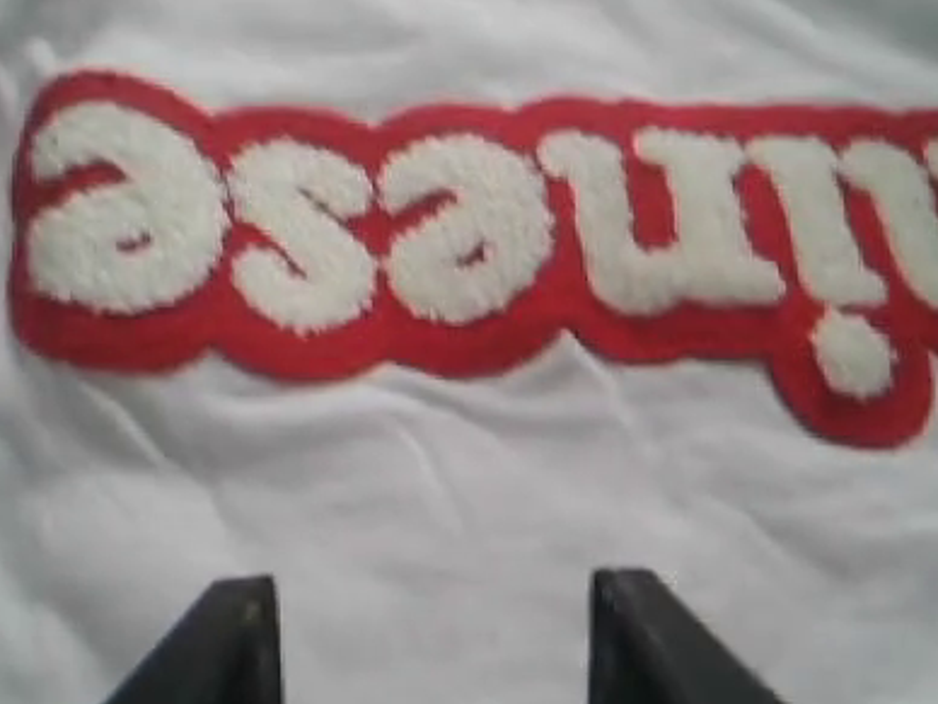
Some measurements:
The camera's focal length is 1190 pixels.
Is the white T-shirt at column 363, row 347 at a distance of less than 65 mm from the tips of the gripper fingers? No
